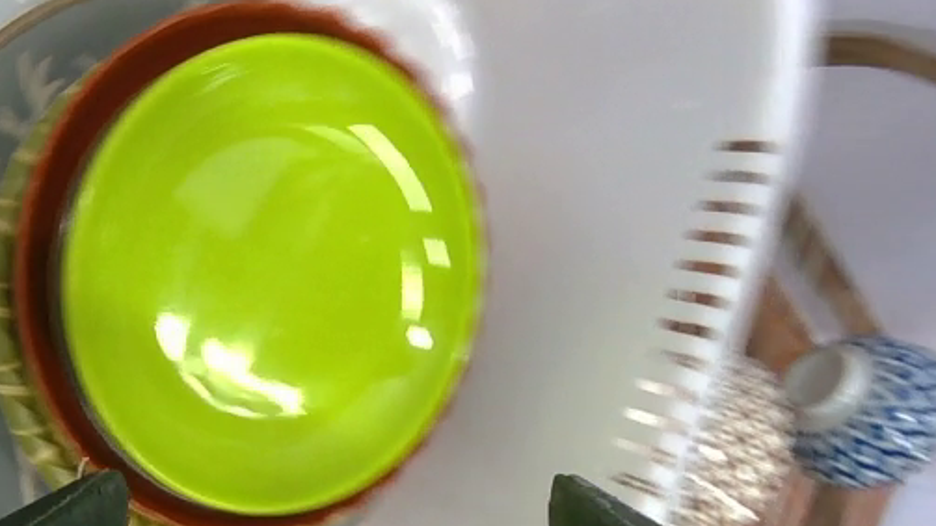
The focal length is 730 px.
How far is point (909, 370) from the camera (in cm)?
46.9
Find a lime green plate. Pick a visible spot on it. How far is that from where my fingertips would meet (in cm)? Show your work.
Where the fingertips would meet: pixel (336, 486), depth: about 14.8 cm
Lime green plate: pixel (276, 248), depth: about 22.2 cm
Forward = object depth - fingertip depth = 22.2 - 14.8 = 7.4 cm
Right of the fingertips: about -2.3 cm
Down from the fingertips: about -6.1 cm
Total distance = sqrt(forward^2 + right^2 + down^2) = sqrt(7.4^2 + (-2.3)^2 + (-6.1)^2) = 9.9 cm
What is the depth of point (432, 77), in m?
0.329
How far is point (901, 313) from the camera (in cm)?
55.4
